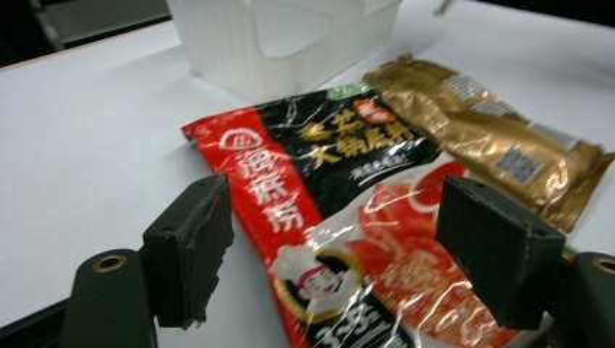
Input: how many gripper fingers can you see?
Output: two
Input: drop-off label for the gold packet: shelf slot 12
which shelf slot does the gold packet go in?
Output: slot 12
Input: How far away from the viewer does the gold packet @ (x=495, y=138) sit, in cm? Digits only.
Output: 21.7
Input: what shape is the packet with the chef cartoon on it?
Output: It's a flat, roughly rectangular pouch.
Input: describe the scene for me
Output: Two black gripper fingers are spread over a red and black food packet with a cartoon chef on it. A shiny gold packet lies beside it, and a white plastic container sits behind them. Everything is on a white tabletop.
